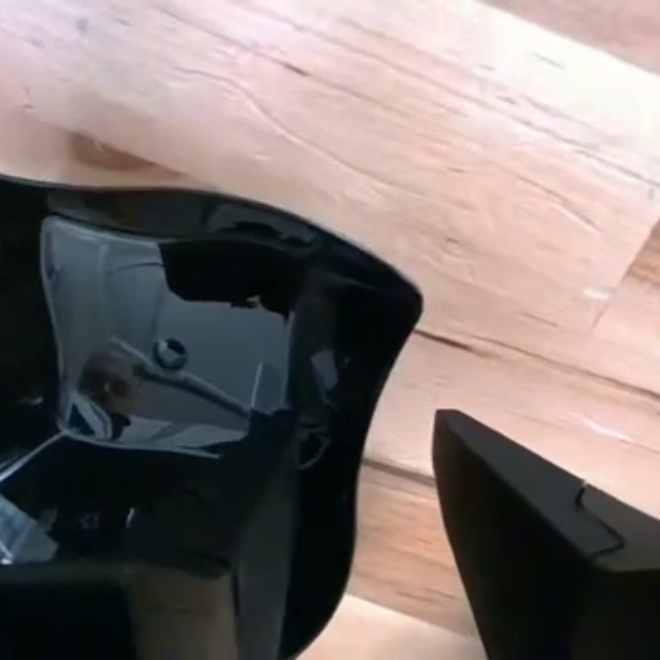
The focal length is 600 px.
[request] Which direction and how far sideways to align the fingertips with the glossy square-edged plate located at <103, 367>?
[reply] Left: 5 cm
